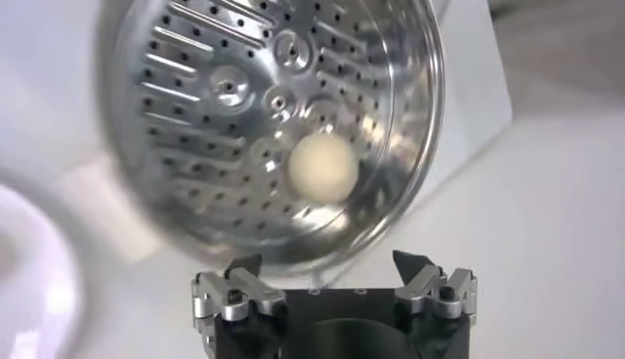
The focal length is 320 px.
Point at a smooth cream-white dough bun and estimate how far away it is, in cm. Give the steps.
Position in the image: (322, 160)
Edge pixels: (288, 168), (357, 168)
Span in pixels = 357 - 288 = 69 px
Physical span ≈ 7.2 cm
Depth = focal length * physical span / span in pixels = 320 * 7.2 / 69 = 33.4 cm
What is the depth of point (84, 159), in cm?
37.7
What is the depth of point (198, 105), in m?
0.287
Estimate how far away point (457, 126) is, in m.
0.643
